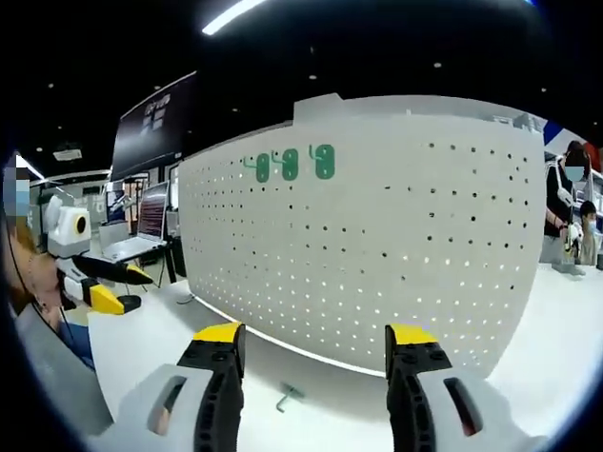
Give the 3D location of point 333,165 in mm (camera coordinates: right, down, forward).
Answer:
(39, -75, 238)

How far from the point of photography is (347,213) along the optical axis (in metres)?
0.238

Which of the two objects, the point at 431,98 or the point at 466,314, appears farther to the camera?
the point at 431,98

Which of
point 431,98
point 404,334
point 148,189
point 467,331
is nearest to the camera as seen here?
point 404,334

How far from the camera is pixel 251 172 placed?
12.19 inches

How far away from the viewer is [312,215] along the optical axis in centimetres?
26.2

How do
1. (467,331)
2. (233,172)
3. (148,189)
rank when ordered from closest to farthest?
(467,331)
(233,172)
(148,189)

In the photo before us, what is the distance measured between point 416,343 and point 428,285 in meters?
0.157

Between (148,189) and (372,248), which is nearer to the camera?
(372,248)

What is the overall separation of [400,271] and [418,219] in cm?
6.5

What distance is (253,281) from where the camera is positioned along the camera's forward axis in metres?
0.341

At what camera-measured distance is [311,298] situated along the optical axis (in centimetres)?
28.2

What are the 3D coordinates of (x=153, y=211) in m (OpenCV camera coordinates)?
(-0.643, -0.067, 0.703)

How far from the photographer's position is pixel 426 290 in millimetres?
197

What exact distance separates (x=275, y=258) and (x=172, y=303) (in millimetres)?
393

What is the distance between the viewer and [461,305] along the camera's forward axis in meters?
0.172

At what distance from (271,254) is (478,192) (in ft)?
0.973

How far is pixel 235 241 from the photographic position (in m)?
0.350

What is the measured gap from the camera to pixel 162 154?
0.564 metres

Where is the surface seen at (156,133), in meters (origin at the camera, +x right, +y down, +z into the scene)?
(-0.557, -0.356, 0.563)

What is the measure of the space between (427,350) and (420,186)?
17.7cm

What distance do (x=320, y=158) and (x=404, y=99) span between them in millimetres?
2857

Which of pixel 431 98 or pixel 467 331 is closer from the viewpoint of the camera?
pixel 467 331
